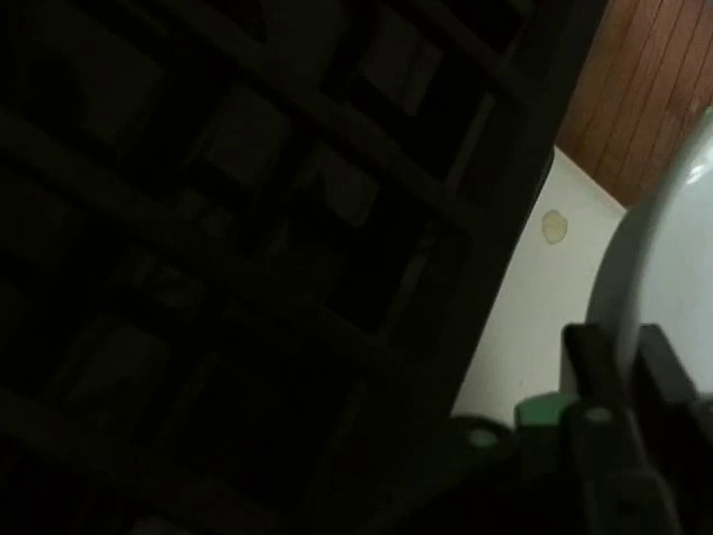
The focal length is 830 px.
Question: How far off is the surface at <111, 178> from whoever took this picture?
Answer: 19.8 centimetres

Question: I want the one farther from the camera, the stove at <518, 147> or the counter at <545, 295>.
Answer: The counter

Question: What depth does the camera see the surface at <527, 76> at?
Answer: 27.0 centimetres

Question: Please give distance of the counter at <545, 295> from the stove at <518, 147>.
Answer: 6.8 centimetres

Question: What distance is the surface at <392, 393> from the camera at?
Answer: 22.9 centimetres

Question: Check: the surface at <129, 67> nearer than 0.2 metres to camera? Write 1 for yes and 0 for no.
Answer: 0

